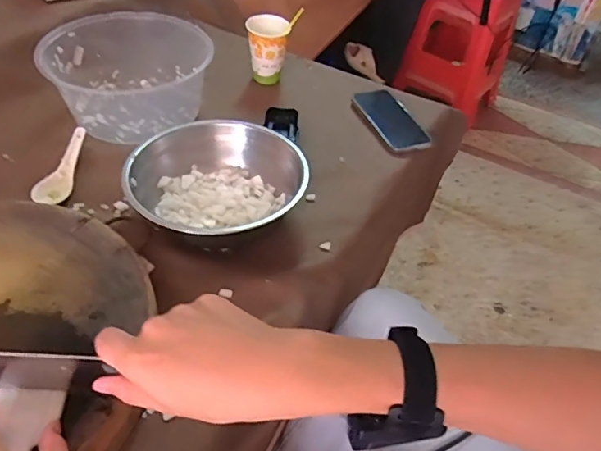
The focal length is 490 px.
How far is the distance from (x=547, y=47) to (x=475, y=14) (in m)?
0.869

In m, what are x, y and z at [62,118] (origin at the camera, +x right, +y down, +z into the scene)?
(-0.343, -0.155, 0.716)

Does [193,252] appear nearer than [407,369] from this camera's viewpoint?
No

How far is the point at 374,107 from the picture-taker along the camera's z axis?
77.4 centimetres

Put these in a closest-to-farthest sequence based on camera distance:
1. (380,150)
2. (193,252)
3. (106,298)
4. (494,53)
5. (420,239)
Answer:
(106,298), (193,252), (380,150), (420,239), (494,53)

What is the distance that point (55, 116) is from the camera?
0.714 meters

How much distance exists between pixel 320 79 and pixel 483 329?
857 mm

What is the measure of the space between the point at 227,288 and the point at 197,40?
434 mm

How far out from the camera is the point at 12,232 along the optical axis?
20.86 inches

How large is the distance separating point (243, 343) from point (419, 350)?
0.119m

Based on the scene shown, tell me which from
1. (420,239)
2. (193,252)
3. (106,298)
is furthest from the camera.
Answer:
(420,239)

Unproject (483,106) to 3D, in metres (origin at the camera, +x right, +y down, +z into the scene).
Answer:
(0.792, -0.517, 2.090)

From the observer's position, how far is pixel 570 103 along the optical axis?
2257 mm

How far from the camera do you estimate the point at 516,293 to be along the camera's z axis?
1.449 meters

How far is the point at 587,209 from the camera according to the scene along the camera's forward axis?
1.710 meters

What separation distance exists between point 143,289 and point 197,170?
21.1cm

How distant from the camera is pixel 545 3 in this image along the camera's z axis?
225.2cm

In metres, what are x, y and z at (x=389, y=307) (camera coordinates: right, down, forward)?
(0.107, 0.097, 0.587)

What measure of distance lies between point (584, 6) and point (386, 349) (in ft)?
8.250

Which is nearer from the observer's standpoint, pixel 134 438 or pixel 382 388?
pixel 382 388

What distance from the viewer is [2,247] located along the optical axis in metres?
0.516

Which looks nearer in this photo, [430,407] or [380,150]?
[430,407]

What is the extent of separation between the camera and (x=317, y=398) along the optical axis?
306 mm
